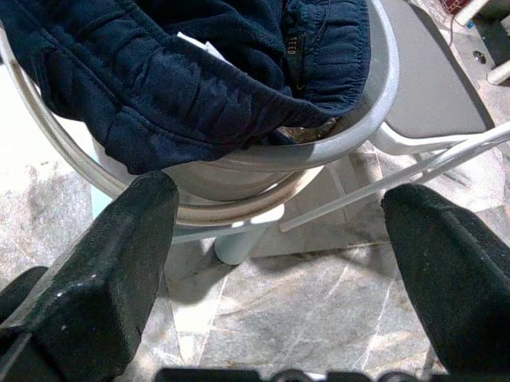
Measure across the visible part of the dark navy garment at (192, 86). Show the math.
Actual size ≈ 17.0 cm
Edges: (40, 86), (362, 86)
Apparent size = 362 − 40 = 322 px
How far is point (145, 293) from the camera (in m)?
0.076
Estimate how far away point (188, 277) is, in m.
0.687
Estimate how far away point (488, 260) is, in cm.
6.2
